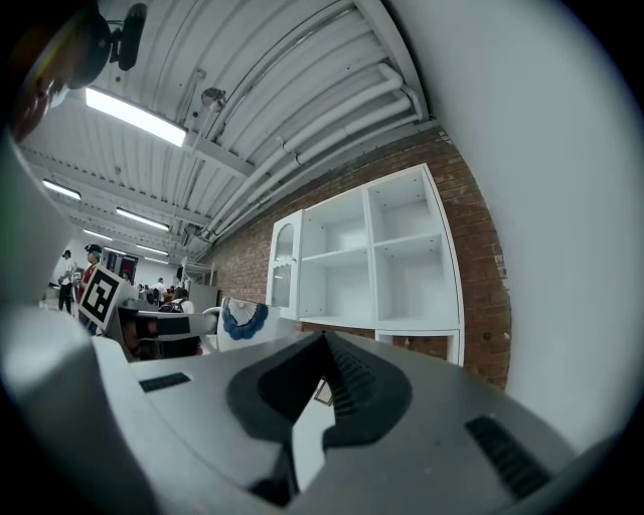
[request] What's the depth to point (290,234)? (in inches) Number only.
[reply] 37.2
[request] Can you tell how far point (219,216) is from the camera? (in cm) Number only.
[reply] 207.2
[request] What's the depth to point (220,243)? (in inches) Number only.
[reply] 124.1
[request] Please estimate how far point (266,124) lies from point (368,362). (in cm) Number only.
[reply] 186.5
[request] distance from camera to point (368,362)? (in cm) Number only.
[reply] 6.2
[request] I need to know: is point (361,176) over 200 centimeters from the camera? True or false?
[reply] False
